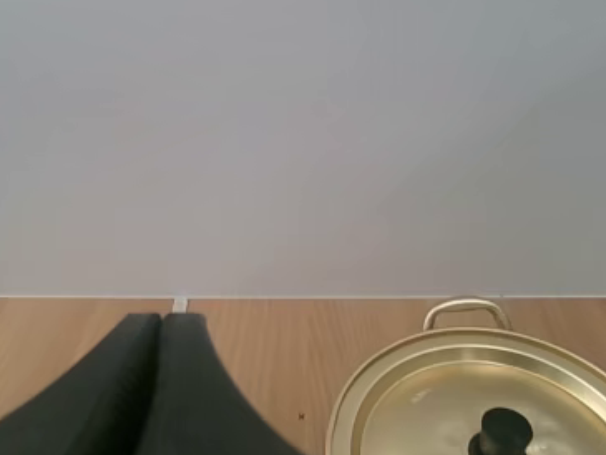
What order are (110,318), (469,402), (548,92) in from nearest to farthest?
(469,402) → (548,92) → (110,318)

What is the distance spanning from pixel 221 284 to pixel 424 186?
0.19 metres

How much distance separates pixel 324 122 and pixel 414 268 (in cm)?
15.0

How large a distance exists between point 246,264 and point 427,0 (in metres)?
0.25

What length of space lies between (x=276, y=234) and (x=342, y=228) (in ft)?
0.17

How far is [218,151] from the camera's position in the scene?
46.5cm

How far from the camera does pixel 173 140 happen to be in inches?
18.12

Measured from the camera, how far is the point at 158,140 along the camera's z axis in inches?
18.13

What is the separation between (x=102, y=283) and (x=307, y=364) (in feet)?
0.64

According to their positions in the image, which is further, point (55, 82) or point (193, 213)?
point (193, 213)

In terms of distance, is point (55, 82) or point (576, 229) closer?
point (55, 82)

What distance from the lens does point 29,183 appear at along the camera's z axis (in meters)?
0.49

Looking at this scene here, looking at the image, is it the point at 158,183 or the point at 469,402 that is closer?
the point at 469,402

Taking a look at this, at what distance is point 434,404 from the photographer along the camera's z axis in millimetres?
368

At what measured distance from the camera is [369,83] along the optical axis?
429 millimetres

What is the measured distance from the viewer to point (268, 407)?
46.2 cm

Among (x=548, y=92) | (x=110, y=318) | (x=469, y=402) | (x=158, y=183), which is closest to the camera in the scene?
(x=469, y=402)

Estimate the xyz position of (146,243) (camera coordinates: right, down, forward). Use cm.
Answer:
(-12.9, 1.3, 52.2)

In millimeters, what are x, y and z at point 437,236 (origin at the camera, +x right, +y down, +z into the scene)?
(100, 6, 507)

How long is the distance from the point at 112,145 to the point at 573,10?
31.8 cm

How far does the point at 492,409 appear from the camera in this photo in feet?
1.08

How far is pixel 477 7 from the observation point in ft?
1.30

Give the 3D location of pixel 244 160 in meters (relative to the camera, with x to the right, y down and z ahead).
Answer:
(-0.043, -0.049, 0.469)
